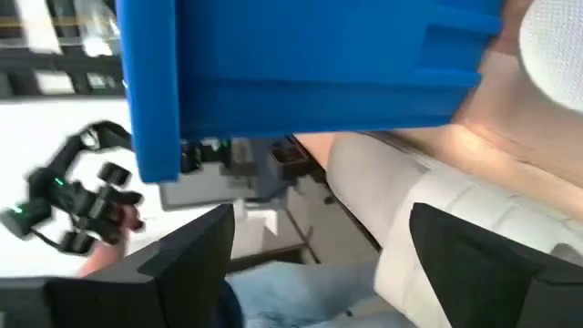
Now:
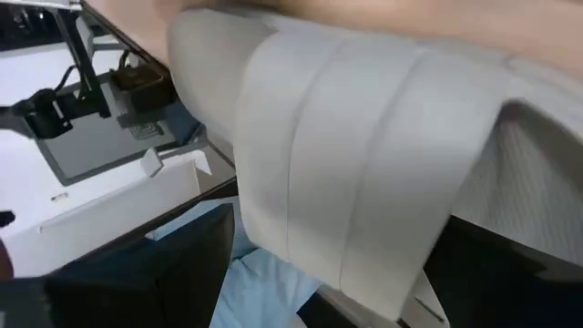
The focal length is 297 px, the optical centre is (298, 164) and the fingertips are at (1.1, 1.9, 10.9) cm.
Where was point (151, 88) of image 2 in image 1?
[297, 164]
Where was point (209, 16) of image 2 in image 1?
[370, 139]
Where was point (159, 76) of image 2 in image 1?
[304, 158]
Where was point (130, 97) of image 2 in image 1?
[283, 167]
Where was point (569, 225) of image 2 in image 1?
out of view
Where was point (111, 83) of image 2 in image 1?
[271, 154]
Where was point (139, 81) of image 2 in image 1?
[290, 158]
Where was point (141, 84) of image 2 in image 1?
[291, 160]
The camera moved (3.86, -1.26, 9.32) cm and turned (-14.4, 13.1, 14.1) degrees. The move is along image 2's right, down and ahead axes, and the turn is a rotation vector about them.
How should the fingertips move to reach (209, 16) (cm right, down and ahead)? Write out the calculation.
Match in image 1: (370, 139)
Lens distortion: small
With the camera's turn undone = (370, 139) rotated by (14.4, -13.1, -14.1) degrees = (285, 53)
Disparity in x = 285 − 209 = 76 px
Pixels from centre = 285 − 298 = -13 px
Depth = (focal length × move right − pixels from centre × move ahead) / disparity = (297 × 3.86 − (-13) × 9.32) / 76 = (1146.42 − (-121.16)) / 76 = 1267.58 / 76 = 16.7 cm
Right of the camera = (x − centre x) × depth / focal length = (209 − 298) × 16.7 / 297 = -5.0 cm
Down from the camera = (y − centre y) × depth / focal length = (16 − 164) × 16.7 / 297 = -8.3 cm
From the fingertips = (right, down, depth) − fingertips = (-5.0, -8.3, 16.7) − (1.1, 1.9, 10.9) = (-6.1, -10.2, 5.8) cm
Is that point where the fingertips would close? no
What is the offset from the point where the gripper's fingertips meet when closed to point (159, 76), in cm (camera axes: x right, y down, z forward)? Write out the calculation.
Match in image 1: (304, 158)
Lens distortion: small
With the camera's turn undone = (304, 158) rotated by (14.4, -13.1, -14.1) degrees = (223, 88)
Disparity in x = 223 − 159 = 64 px
Pixels from centre = 223 − 298 = -75 px
Depth = (focal length × move right − pixels from centre × move ahead) / disparity = (297 × 3.86 − (-75) × 9.32) / 64 = (1146.42 − (-699)) / 64 = 1845.42 / 64 = 28.8 cm
Right of the camera = (x − centre x) × depth / focal length = (159 − 298) × 28.8 / 297 = -13.5 cm
Down from the camera = (y − centre y) × depth / focal length = (76 − 164) × 28.8 / 297 = -8.5 cm
From the fingertips = (right, down, depth) − fingertips = (-13.5, -8.5, 28.8) − (1.1, 1.9, 10.9) = (-14.6, -10.4, 17.9) cm
Is that point where the fingertips would close? no
